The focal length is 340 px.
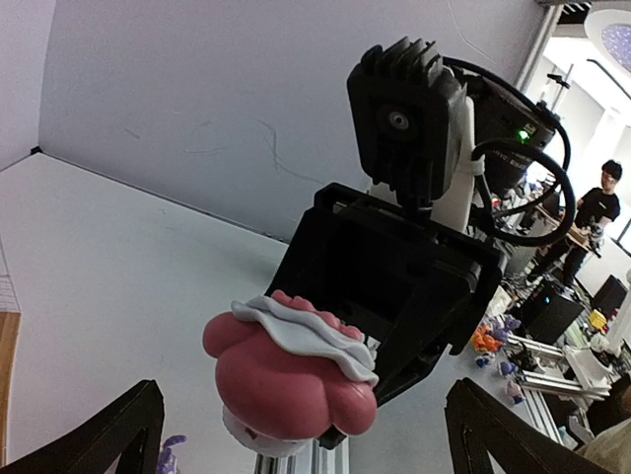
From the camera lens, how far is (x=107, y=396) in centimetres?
31.7

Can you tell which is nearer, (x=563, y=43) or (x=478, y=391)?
(x=478, y=391)

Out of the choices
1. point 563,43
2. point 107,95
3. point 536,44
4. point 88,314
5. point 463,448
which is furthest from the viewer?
point 563,43

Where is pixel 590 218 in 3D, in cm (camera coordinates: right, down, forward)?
(233.6, -10.7, 208.2)

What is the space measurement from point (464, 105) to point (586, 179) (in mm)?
5726

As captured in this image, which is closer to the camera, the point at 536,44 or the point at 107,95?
the point at 536,44

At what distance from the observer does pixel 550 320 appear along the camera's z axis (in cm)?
217.5

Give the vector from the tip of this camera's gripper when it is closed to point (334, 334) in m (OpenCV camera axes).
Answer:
(0.008, -0.025, -0.006)

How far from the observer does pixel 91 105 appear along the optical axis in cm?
65.3

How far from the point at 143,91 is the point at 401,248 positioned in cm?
71.5

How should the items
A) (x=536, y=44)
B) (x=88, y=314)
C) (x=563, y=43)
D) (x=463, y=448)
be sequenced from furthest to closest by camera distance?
1. (x=563, y=43)
2. (x=536, y=44)
3. (x=88, y=314)
4. (x=463, y=448)

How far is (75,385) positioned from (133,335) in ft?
0.37

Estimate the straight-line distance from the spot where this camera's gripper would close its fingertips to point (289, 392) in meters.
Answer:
0.02

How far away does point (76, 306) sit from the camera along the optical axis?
395 millimetres

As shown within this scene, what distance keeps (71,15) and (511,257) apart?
3.43 m

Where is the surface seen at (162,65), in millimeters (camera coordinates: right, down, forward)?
(-307, -353, 611)

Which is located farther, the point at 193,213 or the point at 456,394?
the point at 193,213

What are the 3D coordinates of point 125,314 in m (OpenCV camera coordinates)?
(-0.259, 0.119, 0.426)

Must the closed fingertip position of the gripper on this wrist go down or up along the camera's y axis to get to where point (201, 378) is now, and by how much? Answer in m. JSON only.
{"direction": "down", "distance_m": 0.138}

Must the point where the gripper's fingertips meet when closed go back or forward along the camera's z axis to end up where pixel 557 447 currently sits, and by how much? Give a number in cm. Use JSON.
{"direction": "back", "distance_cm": 4.3}

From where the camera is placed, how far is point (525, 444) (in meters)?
0.05

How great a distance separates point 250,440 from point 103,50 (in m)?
0.82

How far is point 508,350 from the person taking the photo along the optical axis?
665mm

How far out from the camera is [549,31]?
48.8cm

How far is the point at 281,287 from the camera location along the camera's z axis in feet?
0.44

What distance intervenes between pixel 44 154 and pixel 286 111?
62.9 cm

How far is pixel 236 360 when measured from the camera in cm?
8.3
